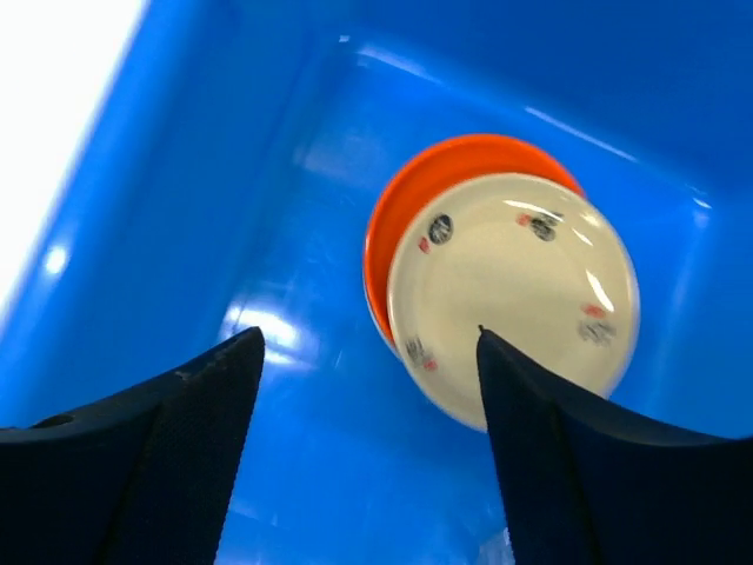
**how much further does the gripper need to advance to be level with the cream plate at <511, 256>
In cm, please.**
11.3

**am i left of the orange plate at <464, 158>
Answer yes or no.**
yes

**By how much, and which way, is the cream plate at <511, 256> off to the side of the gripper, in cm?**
right: 8.1

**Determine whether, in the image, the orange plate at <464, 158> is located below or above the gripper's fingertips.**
above

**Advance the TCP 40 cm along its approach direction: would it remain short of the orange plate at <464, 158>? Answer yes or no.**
no

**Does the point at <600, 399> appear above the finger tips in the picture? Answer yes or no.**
no

